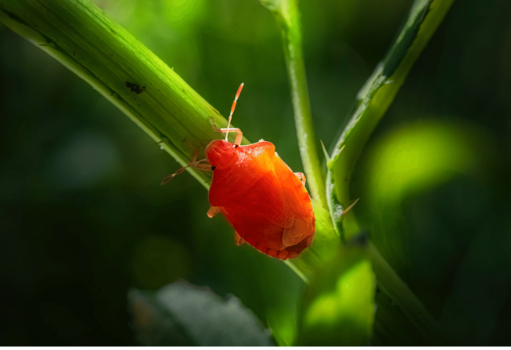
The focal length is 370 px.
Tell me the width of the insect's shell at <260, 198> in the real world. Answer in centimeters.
Around 0.6 centimeters

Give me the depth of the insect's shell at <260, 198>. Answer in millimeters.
Around 28 millimeters

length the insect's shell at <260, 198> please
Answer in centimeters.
Around 1.1 centimeters

